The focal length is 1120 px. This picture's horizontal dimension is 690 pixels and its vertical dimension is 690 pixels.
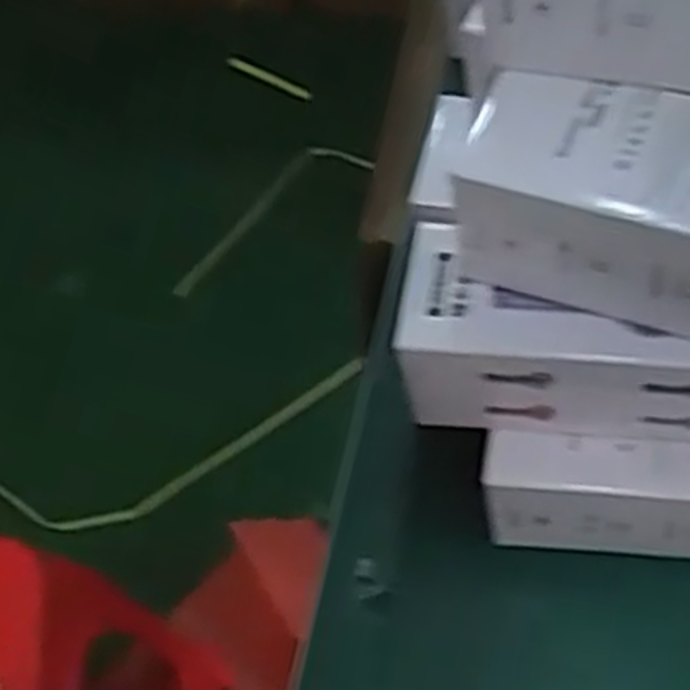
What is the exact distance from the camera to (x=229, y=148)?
203.1 centimetres

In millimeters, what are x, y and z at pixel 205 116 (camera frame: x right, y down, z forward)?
(-240, -403, 2070)

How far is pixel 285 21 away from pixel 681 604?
4.704 feet

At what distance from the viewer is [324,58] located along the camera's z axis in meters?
1.801

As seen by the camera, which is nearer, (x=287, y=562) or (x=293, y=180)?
(x=287, y=562)

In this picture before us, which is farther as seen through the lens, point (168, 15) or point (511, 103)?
point (168, 15)

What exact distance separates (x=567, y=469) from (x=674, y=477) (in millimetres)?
51

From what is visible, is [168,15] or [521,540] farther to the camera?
[168,15]

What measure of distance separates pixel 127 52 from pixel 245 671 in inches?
49.38

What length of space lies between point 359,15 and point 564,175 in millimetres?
1344

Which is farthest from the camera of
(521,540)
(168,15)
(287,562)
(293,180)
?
(168,15)

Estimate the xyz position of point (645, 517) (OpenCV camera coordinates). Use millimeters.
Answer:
(144, 83, 524)

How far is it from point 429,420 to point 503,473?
0.044 m

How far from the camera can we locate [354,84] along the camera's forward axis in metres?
1.759

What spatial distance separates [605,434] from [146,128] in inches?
68.00

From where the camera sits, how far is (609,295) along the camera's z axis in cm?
47.4

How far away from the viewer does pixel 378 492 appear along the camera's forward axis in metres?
0.634

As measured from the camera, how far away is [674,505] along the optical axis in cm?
50.9

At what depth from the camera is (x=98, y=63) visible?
86.17 inches

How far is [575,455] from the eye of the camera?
52.7 centimetres

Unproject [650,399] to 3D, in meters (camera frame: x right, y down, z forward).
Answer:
(0.140, 0.025, 0.503)

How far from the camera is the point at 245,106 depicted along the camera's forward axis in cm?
200.0

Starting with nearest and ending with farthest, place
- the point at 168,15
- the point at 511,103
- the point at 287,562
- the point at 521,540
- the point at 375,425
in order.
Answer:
1. the point at 511,103
2. the point at 521,540
3. the point at 375,425
4. the point at 287,562
5. the point at 168,15
